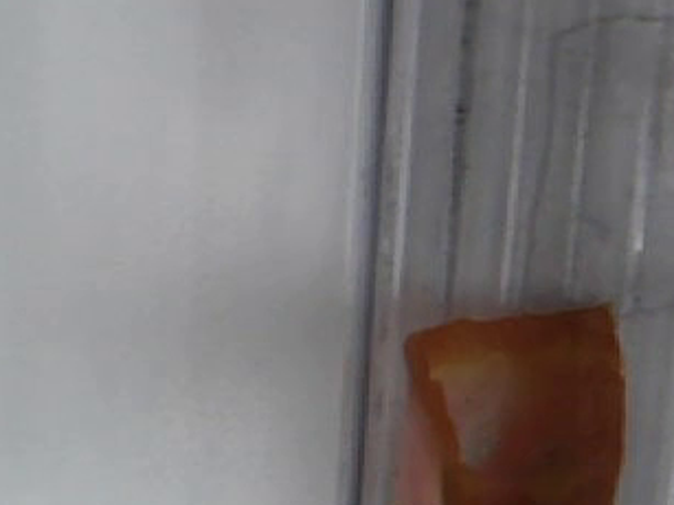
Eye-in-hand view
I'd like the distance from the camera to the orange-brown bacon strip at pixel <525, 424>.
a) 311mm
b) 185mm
b
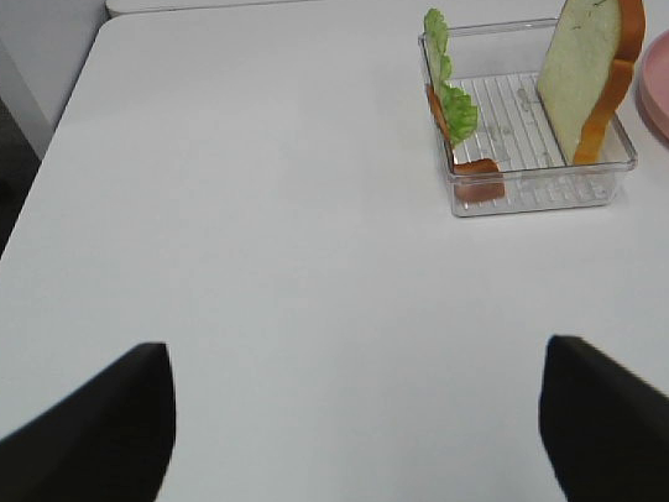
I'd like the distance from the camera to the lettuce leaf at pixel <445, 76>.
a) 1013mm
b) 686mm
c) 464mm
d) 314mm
c
